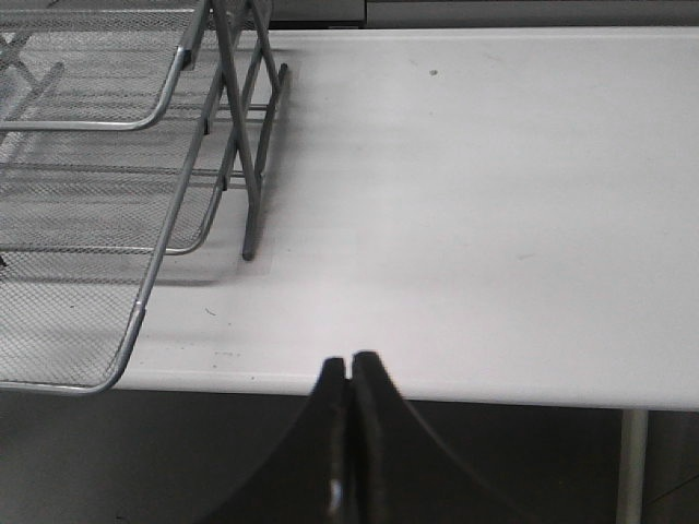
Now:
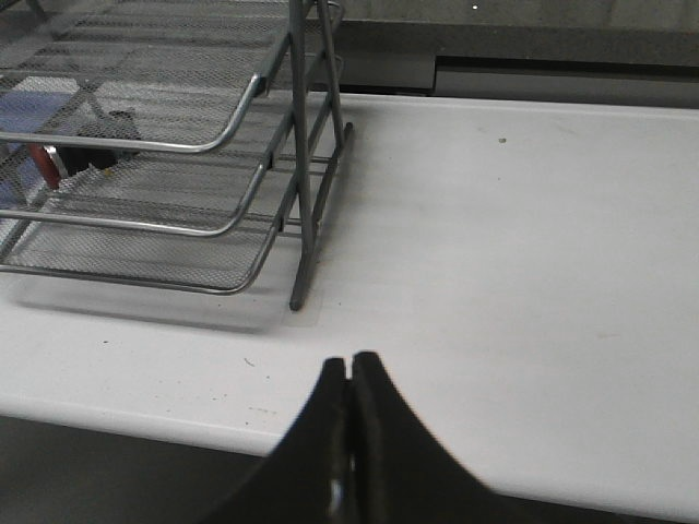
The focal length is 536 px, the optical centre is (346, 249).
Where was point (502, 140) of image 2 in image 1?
[433, 72]
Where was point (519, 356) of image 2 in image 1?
[451, 282]
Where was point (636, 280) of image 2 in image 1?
[552, 202]
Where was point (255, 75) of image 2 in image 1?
[179, 48]
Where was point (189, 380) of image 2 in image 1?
[157, 334]
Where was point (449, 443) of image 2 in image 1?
[392, 364]
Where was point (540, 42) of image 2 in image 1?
out of view
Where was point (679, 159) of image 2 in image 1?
[596, 80]
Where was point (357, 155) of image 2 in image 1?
[294, 98]
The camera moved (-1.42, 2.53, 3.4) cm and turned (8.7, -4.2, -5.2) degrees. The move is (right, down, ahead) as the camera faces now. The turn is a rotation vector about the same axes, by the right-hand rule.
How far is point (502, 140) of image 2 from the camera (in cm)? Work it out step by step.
Match in image 1: (433, 72)
Lens distortion: small
Corrected for the turn = (433, 72) rotated by (-8.7, 4.2, 5.2) degrees = (482, 167)
Shift in y = 167 - 140 = 27 px
Pixels from centre = 167 - 249 = -82 px
Depth = (focal length · move down - pixels from centre · move ahead) / shift = (536 · 2.53 - (-82) · 3.4) / 27 = (1356.08 - (-278.8)) / 27 = 1634.88 / 27 = 60.6 cm
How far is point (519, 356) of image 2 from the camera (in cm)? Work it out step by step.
Match in image 1: (451, 282)
Lens distortion: small
Corrected for the turn = (451, 282) rotated by (-8.7, 4.2, 5.2) degrees = (488, 378)
Shift in x = 488 - 519 = -31 px
Pixels from centre = 488 - 346 = 142 px
Depth = (focal length · move right - pixels from centre · move ahead) / shift = (536 · (-1.42) - 142 · 3.4) / (-31) = (-761.12 - 482.8) / (-31) = -1243.92 / (-31) = 40.1 cm
